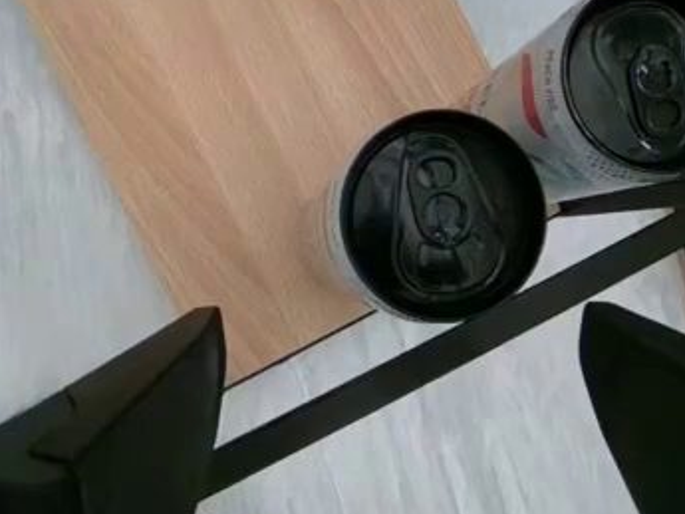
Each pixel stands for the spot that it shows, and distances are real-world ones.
Prompt: Length of the straight line joining the spot at pixel 195,70 and the spot at pixel 38,86?
Response: 0.098 metres

Prompt: I want to know how far the black-topped can @ 437,219 is from the camera.
Response: 0.164 metres

Prompt: How far is the dark lid @ 646,72 from where the picture was taken?
Response: 0.172 metres

Prompt: Between the dark lid @ 646,72 and the spot at pixel 128,241, how far is it?
Response: 0.266 metres

Prompt: Can you tell how far the spot at pixel 38,86 is from the camera?
Response: 0.341 metres

